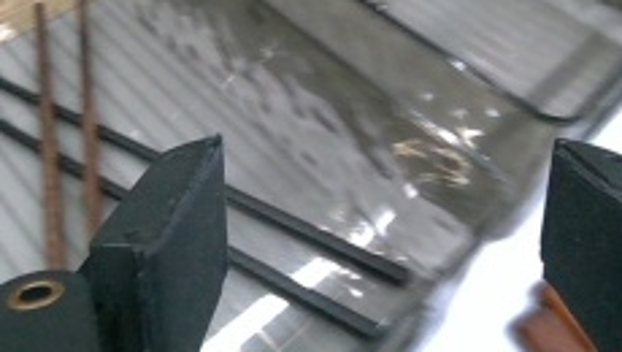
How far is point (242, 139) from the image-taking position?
258mm

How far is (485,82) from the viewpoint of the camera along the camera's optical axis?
0.589 ft

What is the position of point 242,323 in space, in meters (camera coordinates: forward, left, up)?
(0.213, 0.024, -0.052)

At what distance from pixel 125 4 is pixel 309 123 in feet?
0.471

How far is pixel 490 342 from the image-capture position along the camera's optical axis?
0.696 feet

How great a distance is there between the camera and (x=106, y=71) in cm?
28.0

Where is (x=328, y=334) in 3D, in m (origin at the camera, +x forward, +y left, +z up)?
(0.211, -0.007, -0.056)

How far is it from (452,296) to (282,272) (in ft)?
0.212

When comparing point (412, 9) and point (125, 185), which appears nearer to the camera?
point (125, 185)

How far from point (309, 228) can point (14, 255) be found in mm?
111

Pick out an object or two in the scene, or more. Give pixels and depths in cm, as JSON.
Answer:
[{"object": "chopsticks", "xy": [50, 158], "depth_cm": 24.1}]

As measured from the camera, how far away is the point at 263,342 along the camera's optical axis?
0.209 metres

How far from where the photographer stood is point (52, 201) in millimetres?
230

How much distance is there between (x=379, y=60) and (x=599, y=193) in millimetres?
140

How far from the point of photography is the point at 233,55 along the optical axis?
0.240 metres

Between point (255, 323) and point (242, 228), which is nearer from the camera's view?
point (255, 323)

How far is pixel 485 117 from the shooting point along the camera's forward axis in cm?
18.8

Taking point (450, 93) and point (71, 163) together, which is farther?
point (71, 163)
